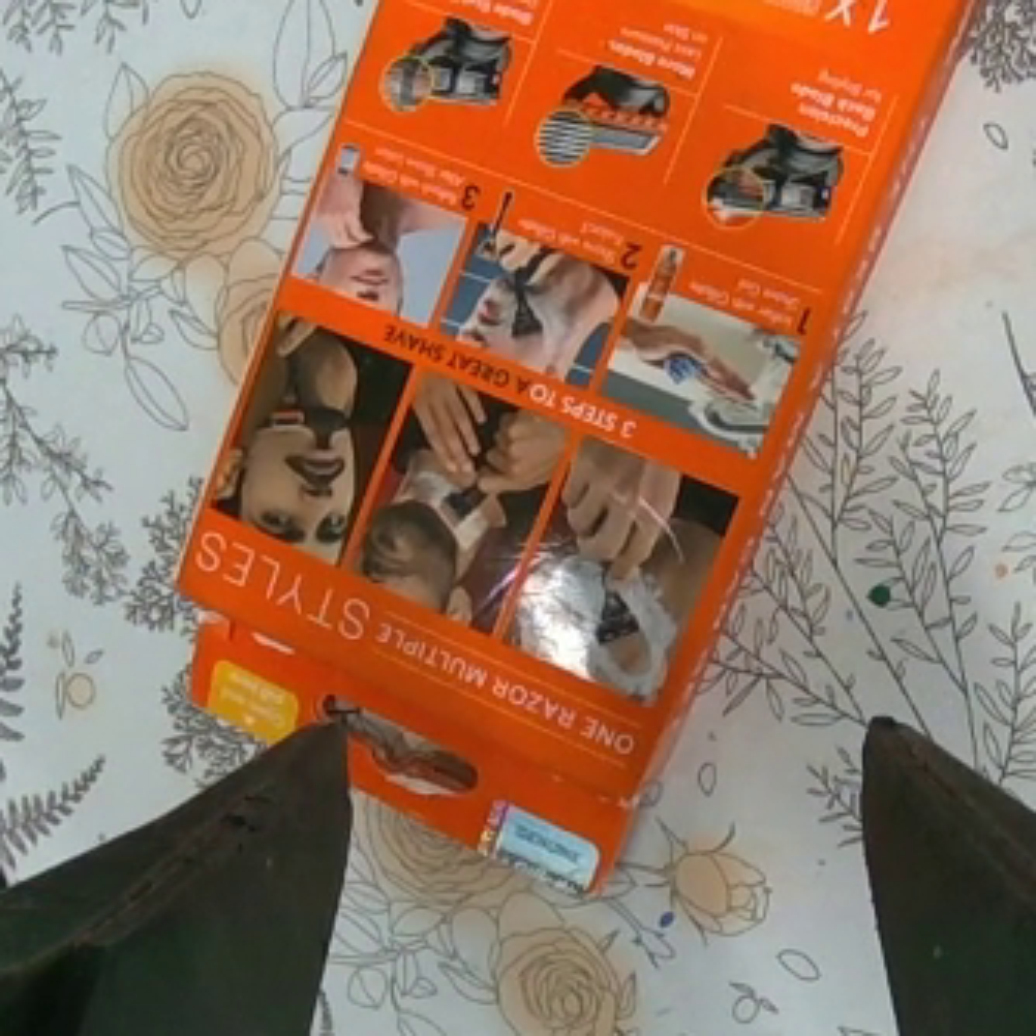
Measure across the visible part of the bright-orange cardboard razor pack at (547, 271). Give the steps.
Real span ≈ 9.9 cm
Edge pixels: (317, 186), (823, 373)
Span in the image = √((823 - 317)² + (373 - 186)²) = 539 px
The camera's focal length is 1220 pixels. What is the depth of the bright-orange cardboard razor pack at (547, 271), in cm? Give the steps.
Depth = focal length × real span / span in the image = 1220 × 9.9 / 539 = 22.4 cm
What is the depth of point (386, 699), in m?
0.232
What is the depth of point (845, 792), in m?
0.229
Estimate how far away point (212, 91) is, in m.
0.255
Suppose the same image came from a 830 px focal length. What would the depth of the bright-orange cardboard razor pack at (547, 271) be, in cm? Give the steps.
Depth = focal length × real span / span in the image = 830 × 9.9 / 539 = 15.2 cm
